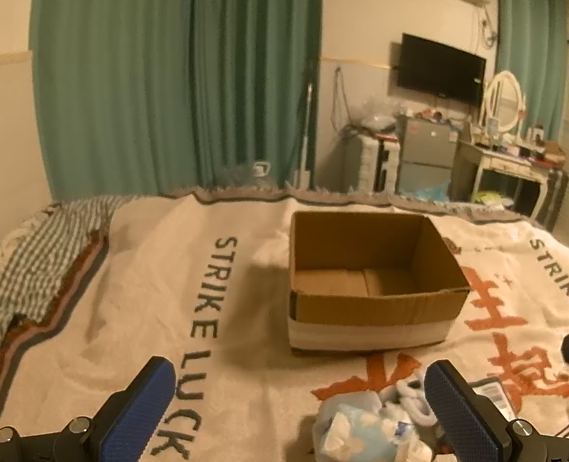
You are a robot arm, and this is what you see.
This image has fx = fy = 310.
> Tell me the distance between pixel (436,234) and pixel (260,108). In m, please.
~1.98 metres
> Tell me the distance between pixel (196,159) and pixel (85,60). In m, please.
~1.41 metres
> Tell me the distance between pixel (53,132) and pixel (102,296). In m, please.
~0.73 metres
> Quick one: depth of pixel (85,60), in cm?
~82 centimetres
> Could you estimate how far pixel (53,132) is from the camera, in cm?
~75 centimetres
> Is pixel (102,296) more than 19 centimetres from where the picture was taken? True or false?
true
